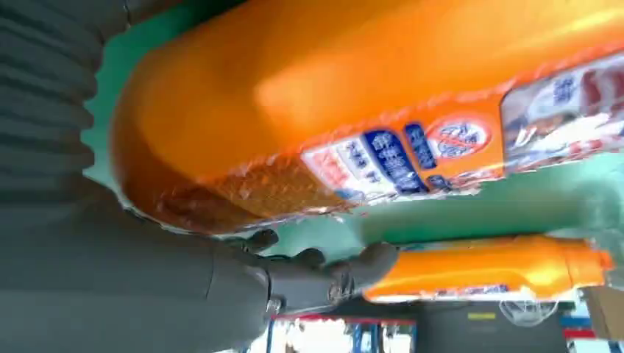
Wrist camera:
Guess how far pixel (x=550, y=311) is from the lens. [cm] Return JSON. Answer: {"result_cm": 75.4}
